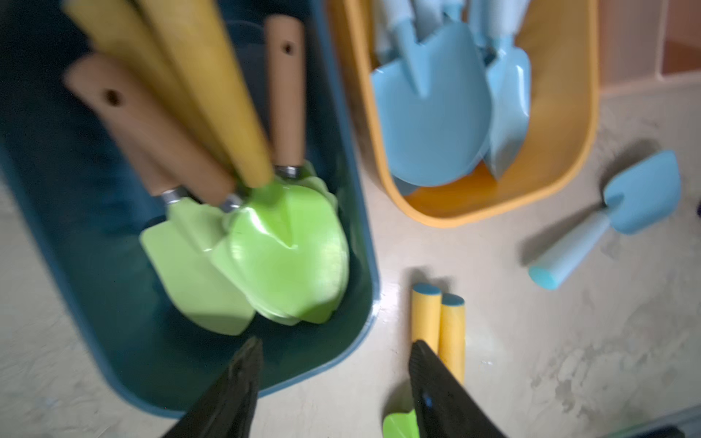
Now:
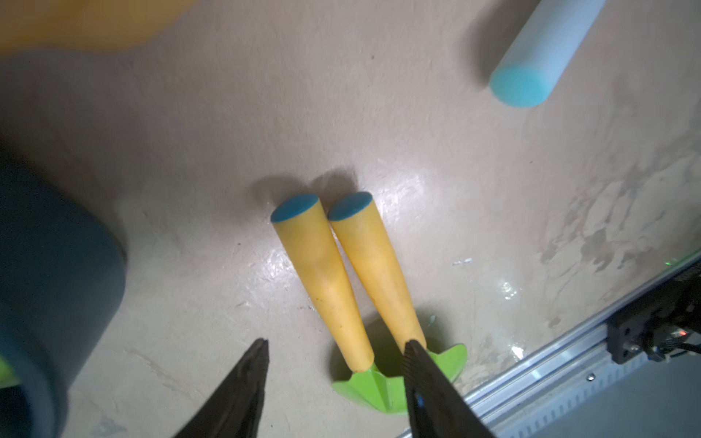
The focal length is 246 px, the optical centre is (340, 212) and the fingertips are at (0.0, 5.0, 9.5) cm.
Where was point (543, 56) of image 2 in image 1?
[556, 269]
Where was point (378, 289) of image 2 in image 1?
[451, 352]
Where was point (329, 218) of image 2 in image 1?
[442, 303]
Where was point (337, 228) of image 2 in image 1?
[443, 309]
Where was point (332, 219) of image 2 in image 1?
[443, 304]
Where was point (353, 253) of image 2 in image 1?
[447, 325]
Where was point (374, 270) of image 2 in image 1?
[454, 339]
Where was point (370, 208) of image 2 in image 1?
[462, 306]
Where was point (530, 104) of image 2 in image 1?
[546, 287]
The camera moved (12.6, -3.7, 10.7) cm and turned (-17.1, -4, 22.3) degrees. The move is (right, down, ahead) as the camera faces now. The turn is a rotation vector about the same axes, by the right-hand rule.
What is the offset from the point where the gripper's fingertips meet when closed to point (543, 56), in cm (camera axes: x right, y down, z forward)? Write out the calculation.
Same point in image 1: (556, 269)
Lens distortion: small, but non-square pixels can throw off triangulation
Estimated depth ≈ 11.2 cm
Right of the camera ≈ 9.3 cm
Down from the camera ≈ -6.7 cm
Offset = (right, down, depth) − fingertips = (9.3, -6.7, 11.2) − (0.0, 5.0, 9.5) = (9.3, -11.7, 1.7) cm
Between the fingers? no
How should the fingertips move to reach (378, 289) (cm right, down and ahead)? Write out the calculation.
Same point in image 1: (451, 352)
Lens distortion: small
Without the rotation = (451, 352) rotated by (17.1, 4, -22.3) degrees = (491, 221)
Parallax in x = 491 − 378 = 113 px
Pixels from centre = 491 − 340 = 151 px
Depth = (focal length × move right − pixels from centre × move ahead) / parallax = (246 × 12.6 − 151 × 10.7) / 113 = (3099.6 − 1615.7) / 113 = 1483.9 / 113 = 13.1 cm
Right of the camera ≈ 2.1 cm
Down from the camera ≈ 3.8 cm
Offset = (right, down, depth) − fingertips = (2.1, 3.8, 13.1) − (0.0, 5.0, 9.5) = (2.1, -1.2, 3.6) cm
Between the fingers? no
